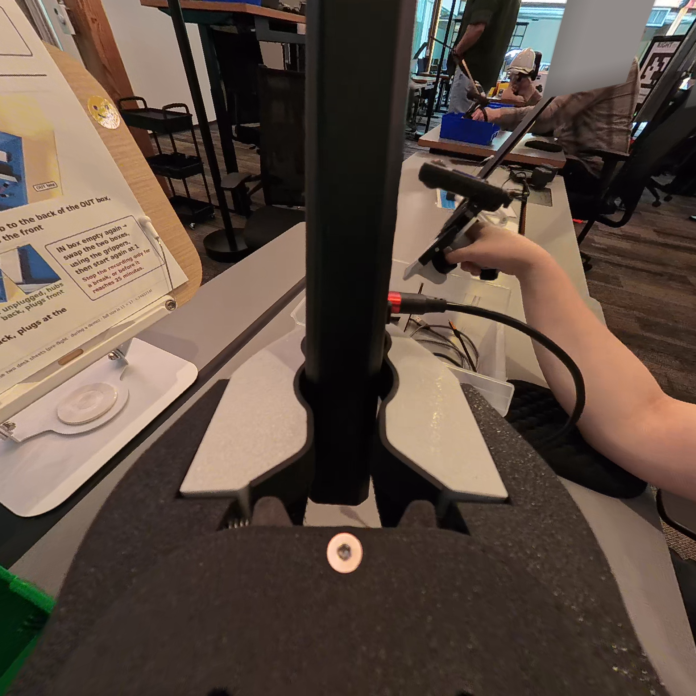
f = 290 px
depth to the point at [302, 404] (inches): 3.3
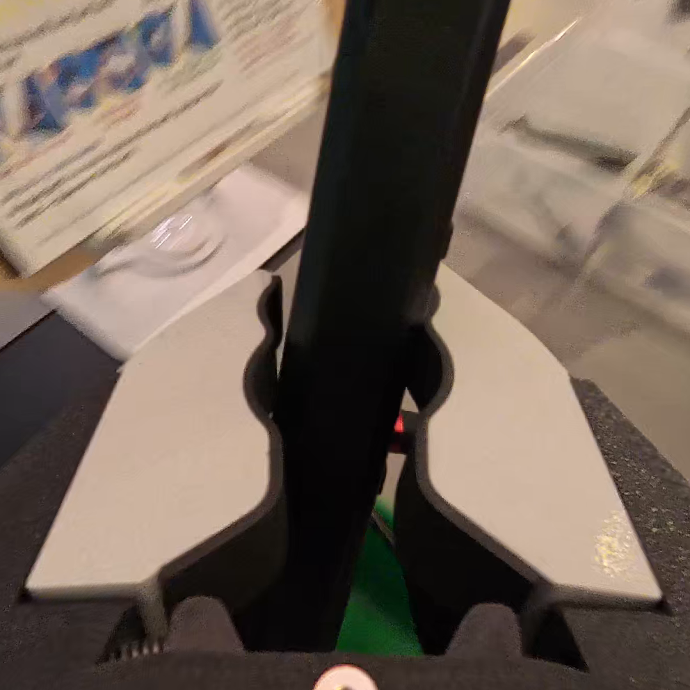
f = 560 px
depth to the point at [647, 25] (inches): 31.4
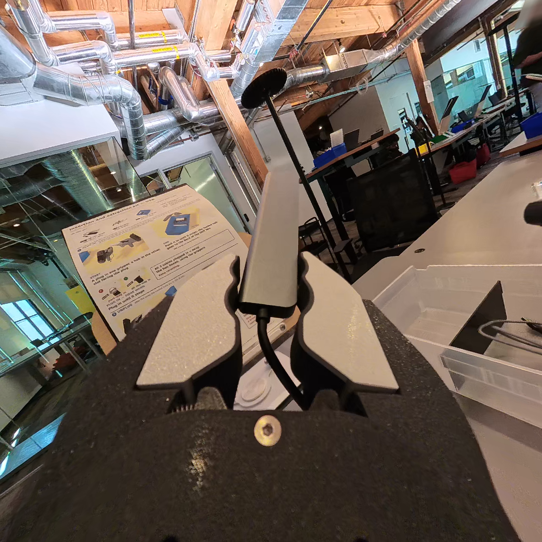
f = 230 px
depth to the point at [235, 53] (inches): 105.0
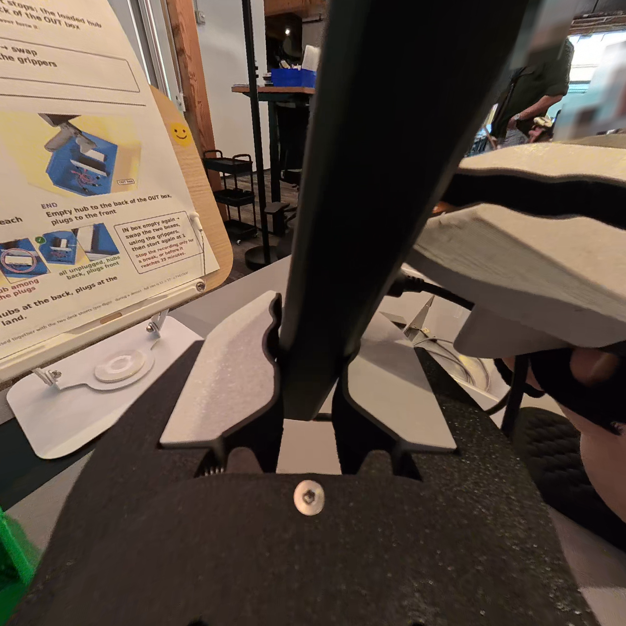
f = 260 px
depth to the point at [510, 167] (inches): 3.0
